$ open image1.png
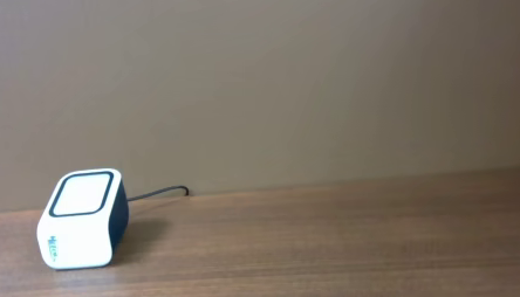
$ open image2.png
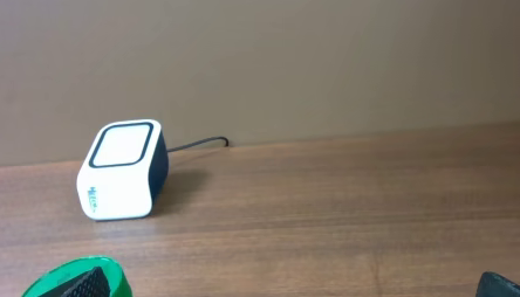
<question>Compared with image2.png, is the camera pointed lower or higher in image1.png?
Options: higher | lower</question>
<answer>higher</answer>
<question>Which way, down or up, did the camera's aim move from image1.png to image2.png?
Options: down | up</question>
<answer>down</answer>
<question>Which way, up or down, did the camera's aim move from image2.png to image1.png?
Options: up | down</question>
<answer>up</answer>
